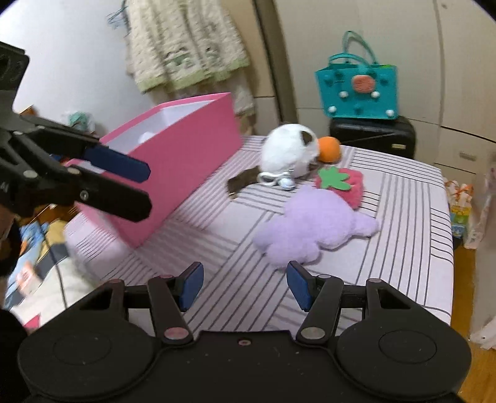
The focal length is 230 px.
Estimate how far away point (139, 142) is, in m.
0.454
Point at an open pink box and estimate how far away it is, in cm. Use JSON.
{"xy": [186, 158], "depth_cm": 32.4}
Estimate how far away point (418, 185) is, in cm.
25.6
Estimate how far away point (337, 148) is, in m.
0.317
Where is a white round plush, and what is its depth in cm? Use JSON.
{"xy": [288, 152], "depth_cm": 27.7}
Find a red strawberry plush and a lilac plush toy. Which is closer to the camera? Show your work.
Red strawberry plush: at (344, 183), depth ≈ 23.7 cm
Lilac plush toy: at (310, 229), depth ≈ 20.5 cm
Depths: 20.5 < 23.7
Closer: lilac plush toy
